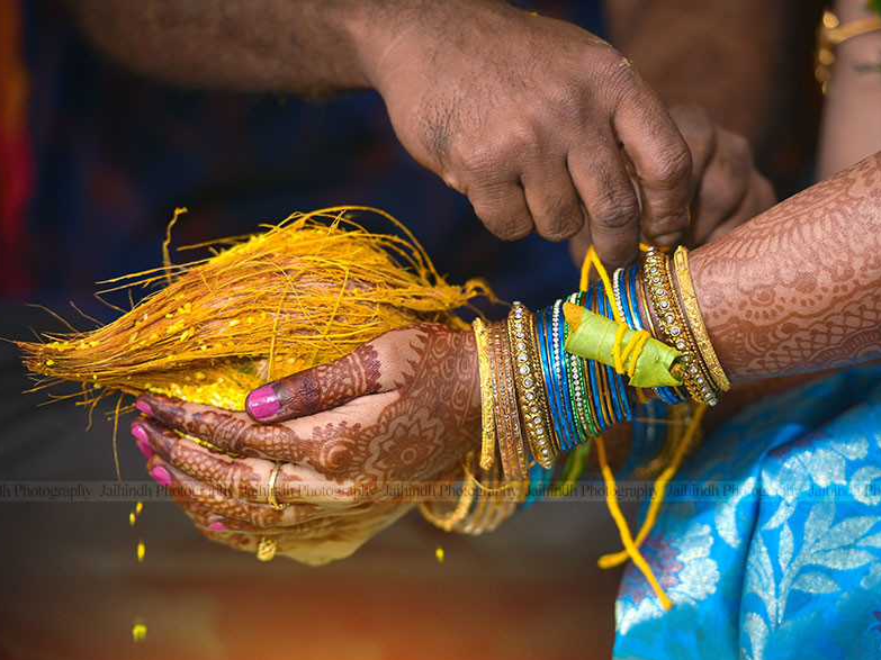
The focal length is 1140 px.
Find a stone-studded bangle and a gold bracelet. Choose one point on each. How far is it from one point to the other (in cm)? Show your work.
Stone-studded bangle: pixel (530, 385), depth ≈ 44.7 cm
Gold bracelet: pixel (508, 407), depth ≈ 45.0 cm
Difference across the image ≈ 1.3 cm
Depth difference = 45.0 − 44.7 = 0.3 cm
Distance = √(difference across the image² + depth difference²) = √(1.3² + 0.3²) = 1.3 cm
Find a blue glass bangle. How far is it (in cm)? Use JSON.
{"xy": [595, 373], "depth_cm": 45.0}
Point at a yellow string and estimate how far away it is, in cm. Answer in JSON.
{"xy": [601, 443], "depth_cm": 51.7}
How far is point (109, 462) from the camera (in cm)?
49.5
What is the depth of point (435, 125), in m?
0.443
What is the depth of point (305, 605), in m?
0.544
